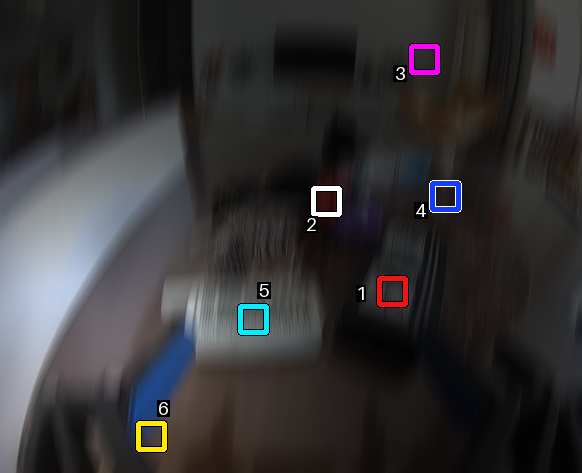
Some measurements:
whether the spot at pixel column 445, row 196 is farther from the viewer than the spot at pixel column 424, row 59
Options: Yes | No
No
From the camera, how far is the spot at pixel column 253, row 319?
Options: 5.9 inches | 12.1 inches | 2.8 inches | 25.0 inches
5.9 inches
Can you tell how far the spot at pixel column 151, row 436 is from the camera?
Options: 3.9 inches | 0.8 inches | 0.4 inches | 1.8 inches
3.9 inches
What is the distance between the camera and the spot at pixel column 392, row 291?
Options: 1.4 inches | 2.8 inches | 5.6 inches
5.6 inches
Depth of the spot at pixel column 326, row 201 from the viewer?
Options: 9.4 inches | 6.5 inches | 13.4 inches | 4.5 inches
9.4 inches
